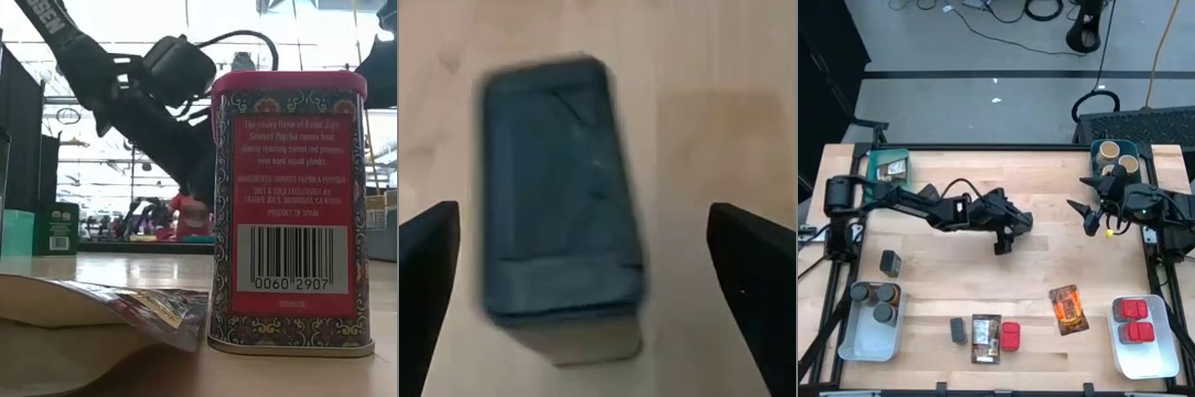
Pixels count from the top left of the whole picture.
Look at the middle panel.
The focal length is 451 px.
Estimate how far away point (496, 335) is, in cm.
15.1
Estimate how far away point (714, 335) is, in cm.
14.0
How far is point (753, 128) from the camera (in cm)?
17.5
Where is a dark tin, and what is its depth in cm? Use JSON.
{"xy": [557, 192], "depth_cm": 8.5}
